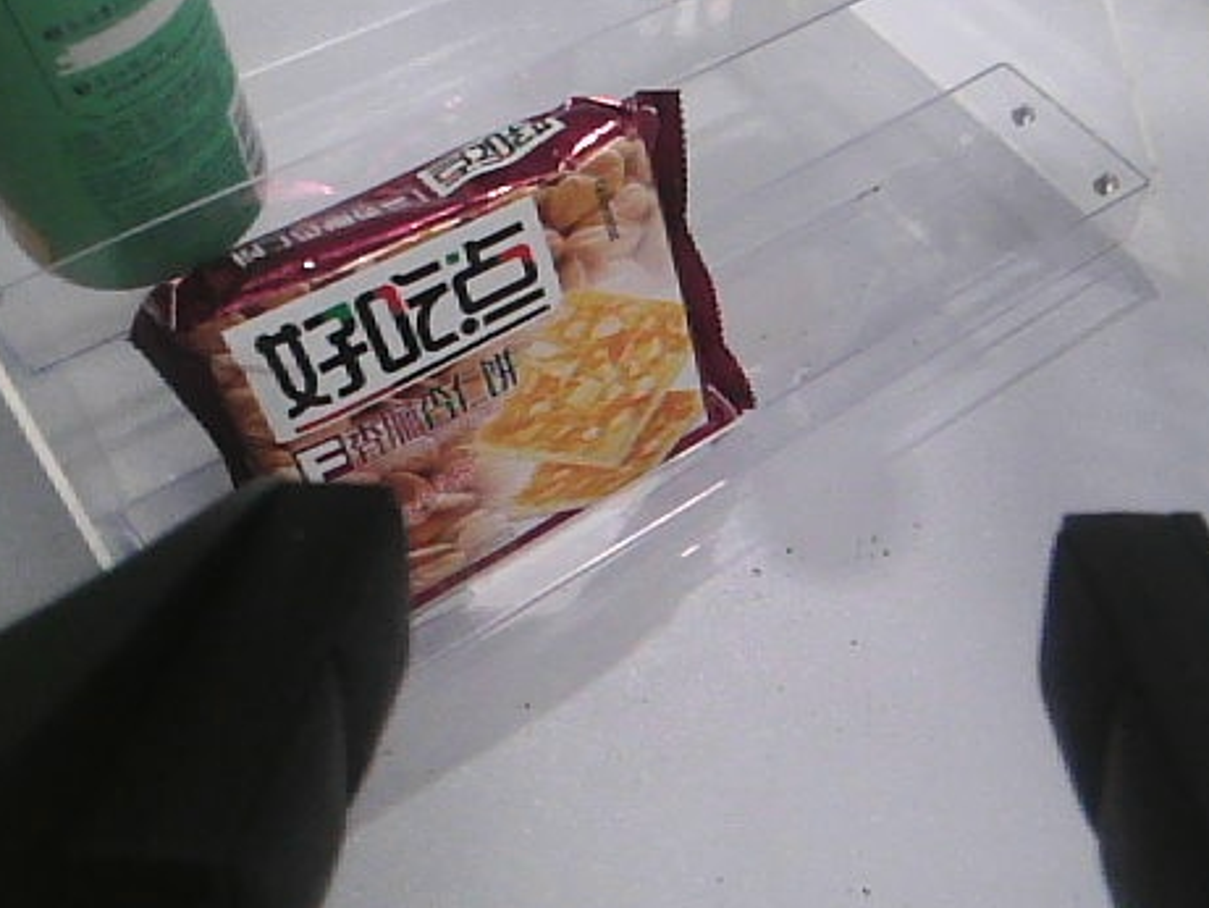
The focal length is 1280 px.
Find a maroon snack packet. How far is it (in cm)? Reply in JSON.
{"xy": [486, 339], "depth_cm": 33.4}
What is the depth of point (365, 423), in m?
0.324
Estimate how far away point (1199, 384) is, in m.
0.446
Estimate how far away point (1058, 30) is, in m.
0.563
